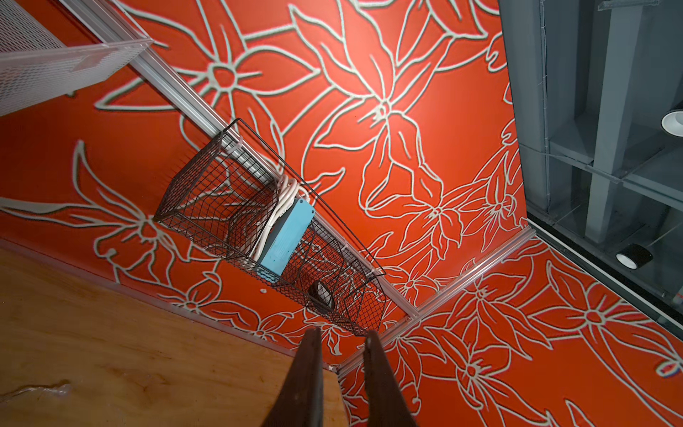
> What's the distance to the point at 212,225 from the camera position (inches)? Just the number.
20.7
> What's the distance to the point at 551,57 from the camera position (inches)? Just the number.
86.9
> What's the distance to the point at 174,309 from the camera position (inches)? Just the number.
23.3
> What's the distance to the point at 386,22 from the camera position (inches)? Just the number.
16.7
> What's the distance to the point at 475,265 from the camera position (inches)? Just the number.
37.5
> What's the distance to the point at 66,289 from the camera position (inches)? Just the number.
16.9
